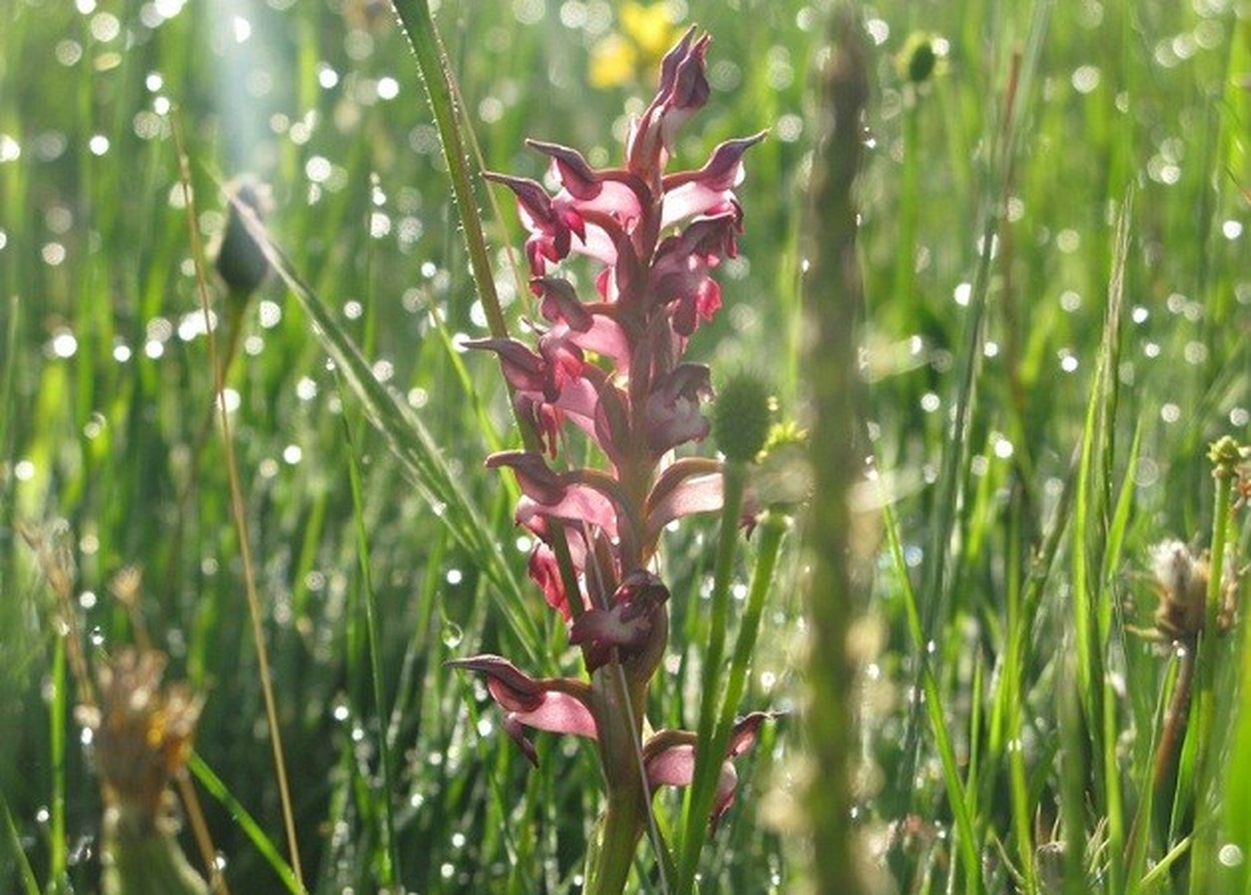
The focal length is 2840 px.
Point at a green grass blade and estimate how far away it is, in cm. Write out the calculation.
Pixel: (410, 446)
Edge pixels: (243, 207), (537, 641)
Span in pixels = √((537 - 243)² + (641 - 207)²) = 524 px
Actual span ≈ 8.1 cm
Distance from the camera = focal length × actual span / span in pixels = 2840 × 8.1 / 524 = 43.9 cm
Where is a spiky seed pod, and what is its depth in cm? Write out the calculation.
Pixel: (742, 418)
Edge pixels: (736, 462), (746, 374)
Span in pixels = √((746 - 736)² + (462 - 374)²) = 89 px
Actual span ≈ 1.1 cm
Distance from the camera = focal length × actual span / span in pixels = 2840 × 1.1 / 89 = 35.1 cm
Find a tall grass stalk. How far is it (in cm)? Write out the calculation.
Pixel: (239, 516)
Edge pixels: (174, 122), (299, 886)
Span in pixels = √((299 - 174)² + (886 - 122)²) = 774 px
Actual span ≈ 12.3 cm
Distance from the camera = focal length × actual span / span in pixels = 2840 × 12.3 / 774 = 45.1 cm
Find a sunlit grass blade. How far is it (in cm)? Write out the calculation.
Pixel: (1094, 593)
Edge pixels: (1071, 880), (1130, 193)
Span in pixels = √((1130 - 1071)² + (880 - 193)²) = 690 px
Actual span ≈ 10.3 cm
Distance from the camera = focal length × actual span / span in pixels = 2840 × 10.3 / 690 = 42.4 cm
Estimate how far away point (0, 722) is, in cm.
48.3
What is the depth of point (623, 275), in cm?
41.8
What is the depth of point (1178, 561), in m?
0.48
